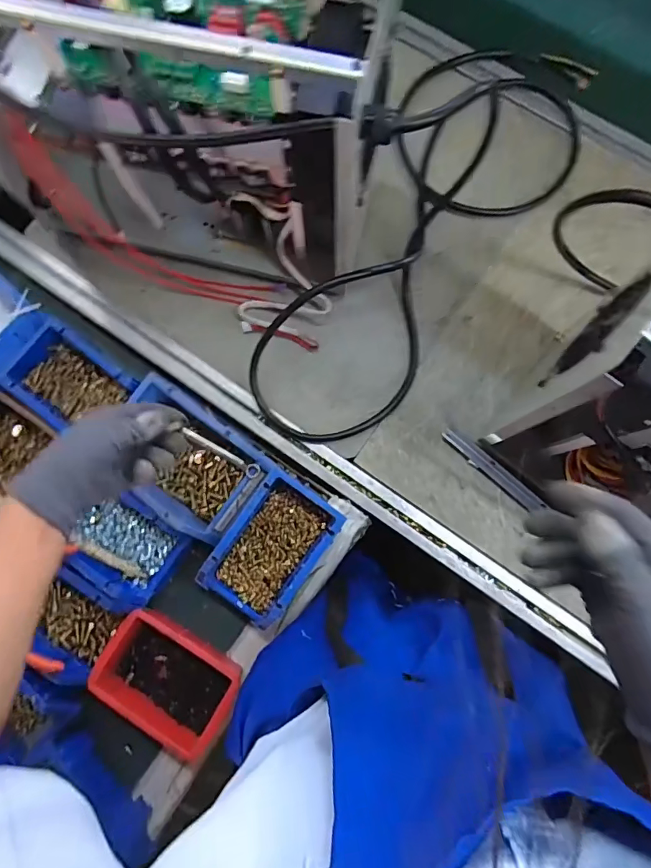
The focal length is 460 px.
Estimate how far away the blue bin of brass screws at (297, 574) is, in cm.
54.8
